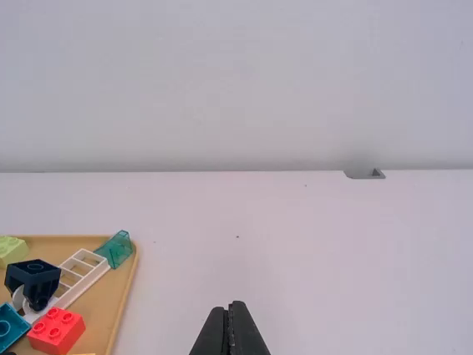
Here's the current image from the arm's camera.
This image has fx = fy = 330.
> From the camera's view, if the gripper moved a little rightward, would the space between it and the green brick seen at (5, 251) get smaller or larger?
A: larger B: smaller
A
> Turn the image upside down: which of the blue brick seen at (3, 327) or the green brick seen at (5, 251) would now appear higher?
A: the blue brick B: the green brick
A
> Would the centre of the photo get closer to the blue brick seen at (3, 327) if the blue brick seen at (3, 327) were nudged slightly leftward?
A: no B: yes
A
